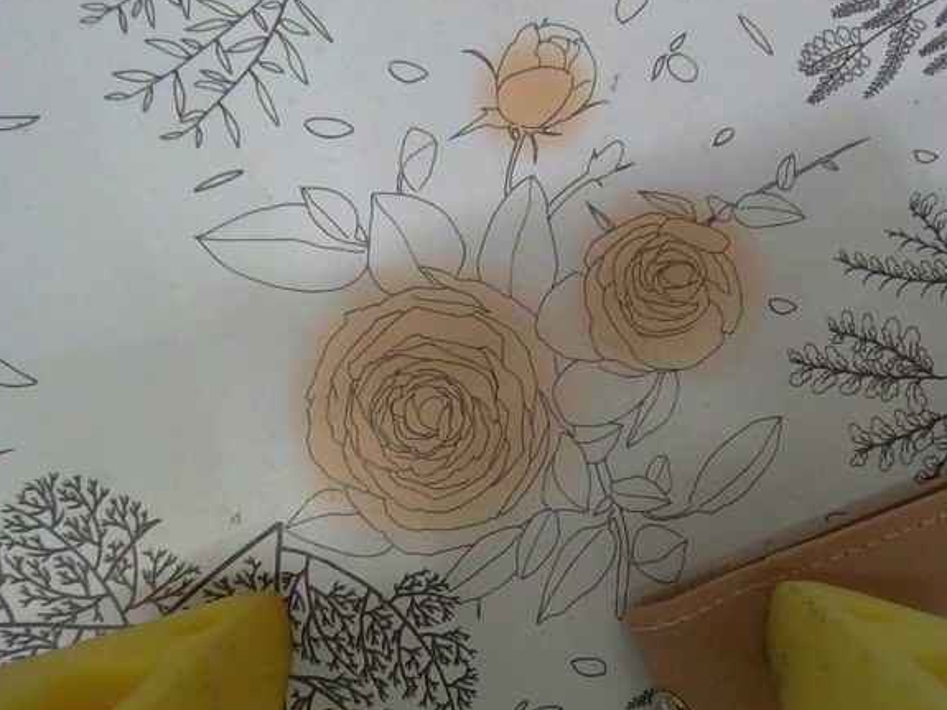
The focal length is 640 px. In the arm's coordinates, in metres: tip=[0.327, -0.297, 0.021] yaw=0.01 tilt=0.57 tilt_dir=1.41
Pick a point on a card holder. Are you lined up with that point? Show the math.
Card holder: pixel (858, 567)
Spot straight below the gripper: (526, 612)
Error right in the picture ≈ 0.049 m
Error up in the picture ≈ 0.007 m
Picture right, in the arm's axes = (cos(yaw), sin(yaw)) = (cos(0.01), sin(0.01)) = (1.000, 0.010)
Picture up, in the arm's axes = (-sin(yaw), cos(yaw)) = (-0.010, 1.000)
Move = error right × picture right + error up × picture up = 0.049 × (1.000, 0.010) + 0.007 × (-0.010, 1.000) = (0.049, 0.007) m
Target = tip + move = (0.327, -0.297) + (0.049, 0.007) = (0.376, -0.290) m
Distance to move = √(0.049² + 0.007²) = 0.049 m
Lined up (within 0.02 m)? 0.049 ≥ 0.02, so no
